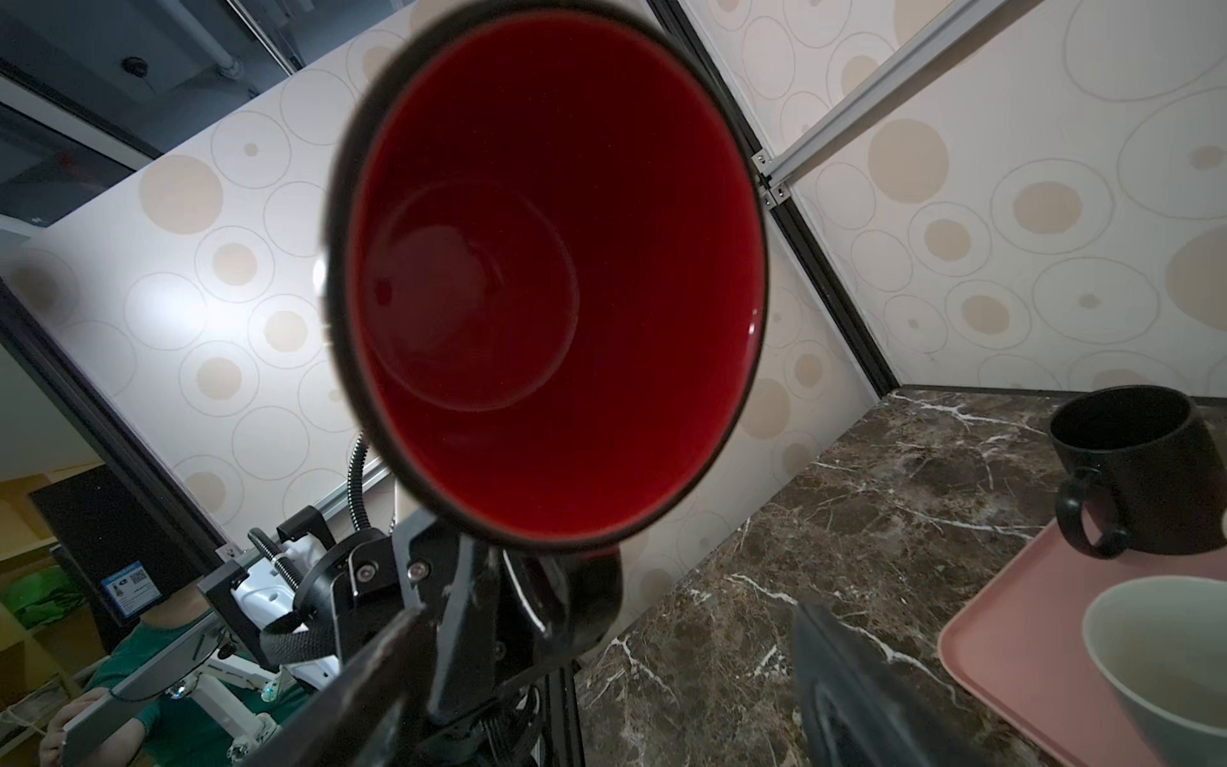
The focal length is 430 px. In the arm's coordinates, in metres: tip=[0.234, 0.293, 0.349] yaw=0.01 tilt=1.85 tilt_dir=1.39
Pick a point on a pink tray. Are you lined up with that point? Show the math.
Pink tray: pixel (1011, 650)
Going straight down, the gripper lands: below the picture
Offset right in the picture ≈ 0.167 m
Offset up in the picture ≈ 0.223 m
Picture right, in the arm's axes = (cos(yaw), sin(yaw)) = (cos(0.01), sin(0.01)) = (1.000, 0.010)
Picture up, in the arm's axes = (-sin(yaw), cos(yaw)) = (-0.010, 1.000)
Move = offset right * picture right + offset up * picture up = 0.167 * (1.000, 0.010) + 0.223 * (-0.010, 1.000) = (0.165, 0.225) m
New position = tip + move = (0.234, 0.293) + (0.165, 0.225) = (0.399, 0.518) m
Distance to move = sqrt(0.165^2 + 0.225^2) = 0.279 m
Lined up (within 0.02 m)? 0.279 >= 0.02, so no
